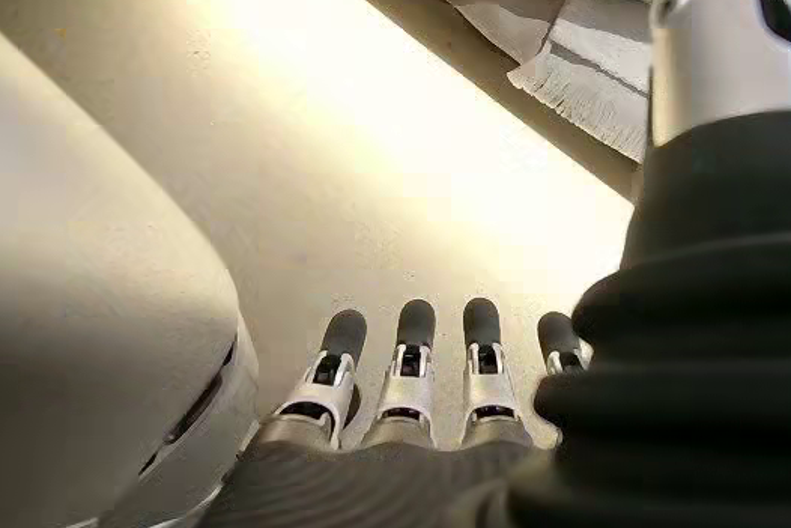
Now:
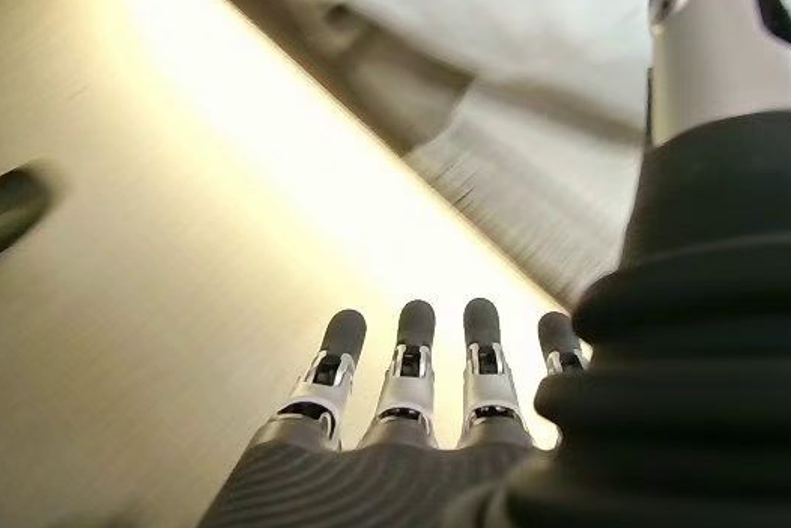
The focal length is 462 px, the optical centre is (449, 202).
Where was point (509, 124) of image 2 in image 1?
[598, 38]
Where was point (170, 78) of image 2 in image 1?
[272, 24]
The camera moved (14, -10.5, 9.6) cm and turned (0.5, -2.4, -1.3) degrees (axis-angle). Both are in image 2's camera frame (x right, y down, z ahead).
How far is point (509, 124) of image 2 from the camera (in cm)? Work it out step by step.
Same point in image 1: (598, 38)
Lens distortion: small
Without the rotation = (598, 38) rotated by (-0.5, 2.4, 1.3) degrees = (623, 44)
Shift in x = 623 - 509 = 114 px
Pixels from centre = 623 - 449 = 174 px
Depth = (focal length * move right - pixels from centre * move ahead) / shift = (462 * 14 - 174 * 9.6) / 114 = (6468 - 1670.4) / 114 = 4797.6 / 114 = 42.1 cm
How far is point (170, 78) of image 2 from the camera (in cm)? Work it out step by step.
Same point in image 1: (272, 24)
Lens distortion: small
Without the rotation = (272, 24) rotated by (-0.5, 2.4, 1.3) degrees = (298, 28)
Shift in x = 298 - 170 = 128 px
Pixels from centre = 298 - 449 = -151 px
Depth = (focal length * move right - pixels from centre * move ahead) / shift = (462 * 14 - (-151) * 9.6) / 128 = (6468 - (-1449.6)) / 128 = 7917.6 / 128 = 61.9 cm
